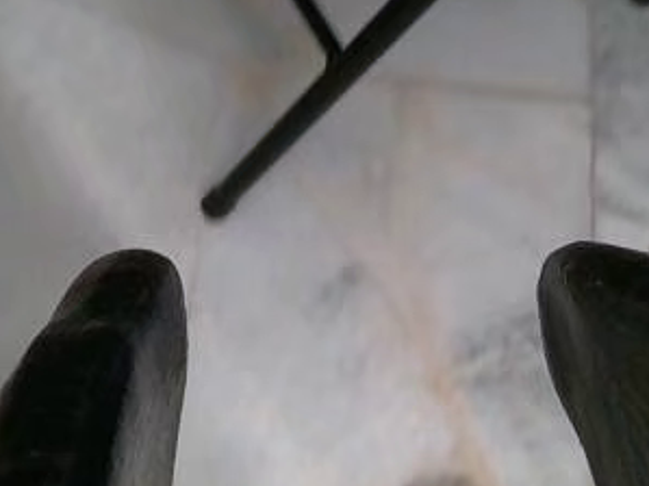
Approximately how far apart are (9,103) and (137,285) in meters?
0.697

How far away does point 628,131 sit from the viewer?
30.92 inches

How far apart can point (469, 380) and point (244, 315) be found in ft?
0.609

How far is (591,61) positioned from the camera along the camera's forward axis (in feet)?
2.607

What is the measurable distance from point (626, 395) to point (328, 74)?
0.505 m

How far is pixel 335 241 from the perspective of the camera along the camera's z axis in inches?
27.98

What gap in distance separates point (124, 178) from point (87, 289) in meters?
0.637

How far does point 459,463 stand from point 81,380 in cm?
65.3

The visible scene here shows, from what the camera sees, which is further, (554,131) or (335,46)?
(554,131)

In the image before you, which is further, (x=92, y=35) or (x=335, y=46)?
(x=92, y=35)

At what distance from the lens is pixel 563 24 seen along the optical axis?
0.799 m

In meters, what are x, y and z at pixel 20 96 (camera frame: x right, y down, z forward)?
(-0.258, -0.124, 0.728)

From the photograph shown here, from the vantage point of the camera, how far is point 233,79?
74.0cm

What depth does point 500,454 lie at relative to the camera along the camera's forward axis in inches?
27.35

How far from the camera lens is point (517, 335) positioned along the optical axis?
718mm

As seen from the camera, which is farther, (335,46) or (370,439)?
(370,439)

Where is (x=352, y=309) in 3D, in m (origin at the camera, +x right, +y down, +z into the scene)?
(0.022, 0.053, 0.701)

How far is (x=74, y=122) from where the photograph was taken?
0.720 m

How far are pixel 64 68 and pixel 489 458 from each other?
0.476 m

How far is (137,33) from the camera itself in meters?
0.753

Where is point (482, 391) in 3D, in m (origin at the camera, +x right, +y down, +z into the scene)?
(0.125, 0.118, 0.704)
